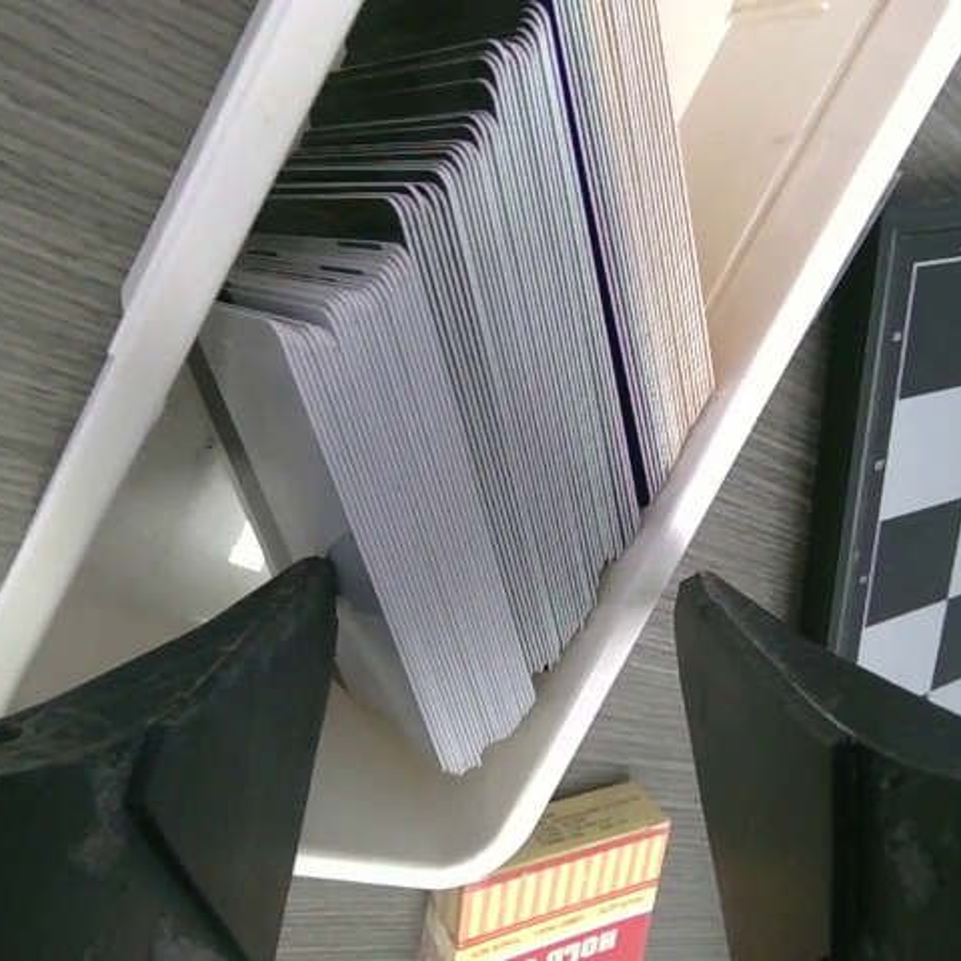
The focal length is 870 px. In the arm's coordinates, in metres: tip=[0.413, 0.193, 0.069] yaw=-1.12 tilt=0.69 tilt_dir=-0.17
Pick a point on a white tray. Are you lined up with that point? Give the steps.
White tray: pixel (801, 79)
Going straight down, the gripper lands at: (503, 581)
Gap right in the image ≈ 0.066 m
Gap up in the image ≈ 0.084 m
Image right, in the arm's axes = (cos(yaw), sin(yaw)) = (cos(-1.12), sin(-1.12)) = (0.436, -0.900)
Image up, in the arm's axes = (-sin(yaw), cos(yaw)) = (0.900, 0.436)
Move = gap right × image right + gap up × image up = 0.066 × (0.436, -0.900) + 0.084 × (0.900, 0.436) = (0.104, -0.023) m
Target = tip + move = (0.413, 0.193) + (0.104, -0.023) = (0.517, 0.170) m
Distance to move = √(0.104² + (-0.023)²) = 0.107 m
Lined up (within 0.02 m)? 0.107 ≥ 0.02, so no
